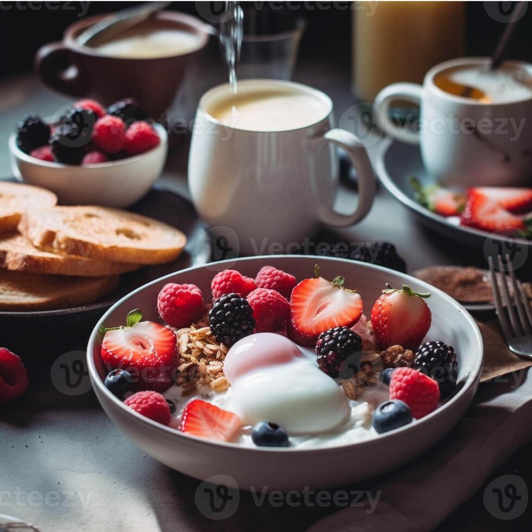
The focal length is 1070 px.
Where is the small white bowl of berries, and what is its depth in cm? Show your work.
Pixel: (91, 153)
Edges: (10, 153), (166, 153)
Apparent size = 166 − 10 = 156 px
Physical size ≈ 10.4 cm
Distance from the camera = focal length × physical size / apparent size = 1070 × 10.4 / 156 = 71.3 cm
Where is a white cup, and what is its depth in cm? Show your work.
Pixel: (271, 175)
Edges: (188, 160), (374, 191)
Apparent size = √((374 − 188)² + (191 − 160)²) = 189 px
Physical size ≈ 11.8 cm
Distance from the camera = focal length × physical size / apparent size = 1070 × 11.8 / 189 = 66.8 cm
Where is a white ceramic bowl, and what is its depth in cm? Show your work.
Pixel: (293, 458)
Edges: (103, 407), (477, 372)
Apparent size = √((477 − 103)² + (407 − 372)²) = 376 px
Physical size ≈ 17.5 cm
Distance from the camera = focal length × physical size / apparent size = 1070 × 17.5 / 376 = 49.8 cm
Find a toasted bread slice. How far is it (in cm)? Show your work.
Pixel: (103, 234)
Edges: (18, 224), (184, 244)
Apparent size = √((184 − 18)² + (244 − 224)²) = 167 px
Physical size ≈ 10.2 cm
Distance from the camera = focal length × physical size / apparent size = 1070 × 10.2 / 167 = 65.4 cm
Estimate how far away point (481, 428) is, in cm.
52.7
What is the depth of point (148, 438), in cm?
49.4
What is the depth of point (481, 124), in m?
0.709
